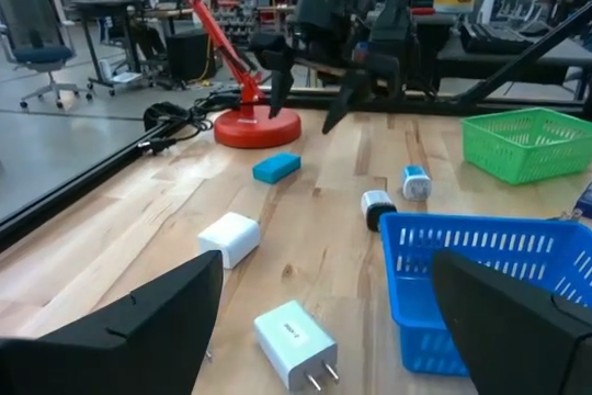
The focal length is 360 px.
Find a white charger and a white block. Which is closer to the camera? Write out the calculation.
White charger: pixel (294, 340), depth ≈ 21.9 cm
White block: pixel (230, 235), depth ≈ 30.8 cm
Depths: 21.9 < 30.8
Closer to the camera: white charger
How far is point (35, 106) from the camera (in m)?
3.791
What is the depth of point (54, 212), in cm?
39.1
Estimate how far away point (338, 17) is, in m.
0.379
